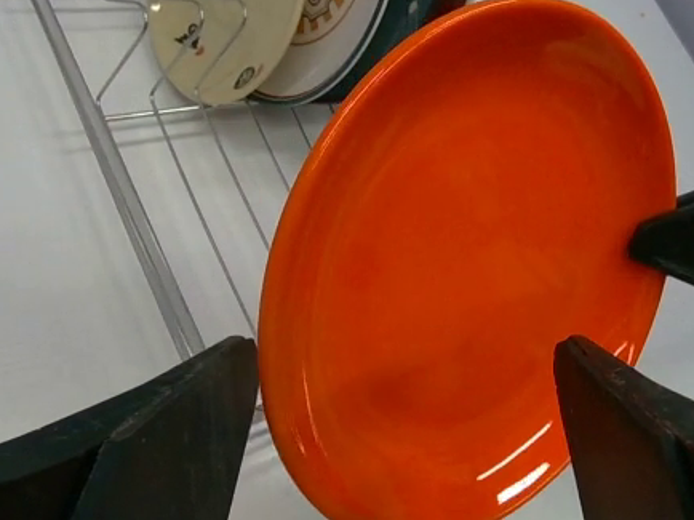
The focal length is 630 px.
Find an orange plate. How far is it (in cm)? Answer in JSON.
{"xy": [469, 199], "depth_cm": 16.8}
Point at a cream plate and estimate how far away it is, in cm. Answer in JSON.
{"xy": [221, 36], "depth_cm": 38.5}
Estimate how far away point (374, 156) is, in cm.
13.9
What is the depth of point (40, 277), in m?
0.329
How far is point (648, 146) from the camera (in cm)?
19.1
